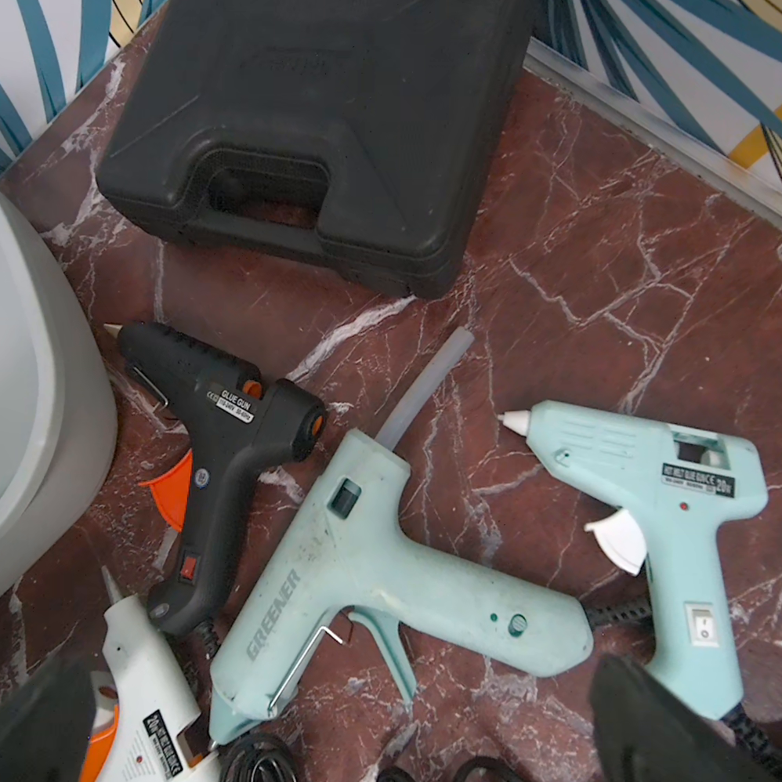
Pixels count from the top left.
The straight-line distance between the gripper tips and the large pale teal gun @ 347,559 is 6.6 inches.
Relative to where the gripper currently aims, the black case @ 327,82 lies 0.3 inches left and 3.8 inches up.
The small teal gun @ 682,477 is positioned to the gripper's right.
